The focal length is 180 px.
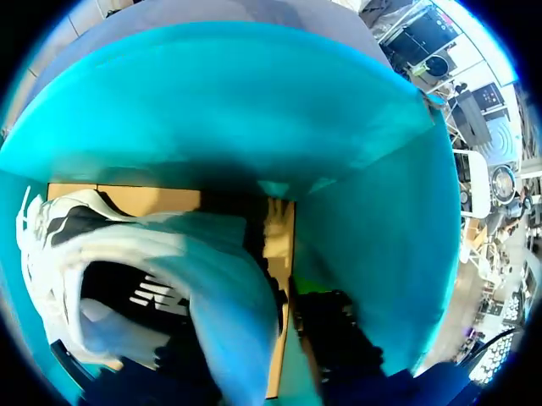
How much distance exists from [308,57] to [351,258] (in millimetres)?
80

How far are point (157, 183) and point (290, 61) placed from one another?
135 millimetres

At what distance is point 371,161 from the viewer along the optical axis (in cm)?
6.4

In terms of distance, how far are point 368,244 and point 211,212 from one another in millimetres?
123

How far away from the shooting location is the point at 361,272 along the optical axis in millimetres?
68

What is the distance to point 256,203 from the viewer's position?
15.6cm

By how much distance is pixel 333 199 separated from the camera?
9.8cm

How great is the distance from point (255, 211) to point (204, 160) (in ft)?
0.266

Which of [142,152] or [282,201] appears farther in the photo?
[282,201]

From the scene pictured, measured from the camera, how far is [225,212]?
0.150 meters

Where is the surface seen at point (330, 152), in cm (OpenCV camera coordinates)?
(2.4, -2.1, 6.5)

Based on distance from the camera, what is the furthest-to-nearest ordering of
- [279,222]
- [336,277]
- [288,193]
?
[279,222], [288,193], [336,277]

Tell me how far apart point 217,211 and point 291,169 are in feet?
0.284

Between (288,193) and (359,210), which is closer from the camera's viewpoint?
(359,210)

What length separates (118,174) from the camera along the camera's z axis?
100 mm

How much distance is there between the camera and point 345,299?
0.236ft

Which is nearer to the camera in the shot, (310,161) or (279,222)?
(310,161)

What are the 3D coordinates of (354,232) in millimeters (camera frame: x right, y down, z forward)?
(40, 12, 77)

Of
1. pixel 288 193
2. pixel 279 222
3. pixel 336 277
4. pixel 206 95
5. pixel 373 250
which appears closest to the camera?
pixel 206 95

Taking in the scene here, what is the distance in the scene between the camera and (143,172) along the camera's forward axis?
97 mm

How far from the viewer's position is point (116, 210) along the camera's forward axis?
0.425 feet

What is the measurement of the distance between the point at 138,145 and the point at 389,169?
106mm

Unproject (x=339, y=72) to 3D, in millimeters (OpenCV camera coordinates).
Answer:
(15, -29, 29)
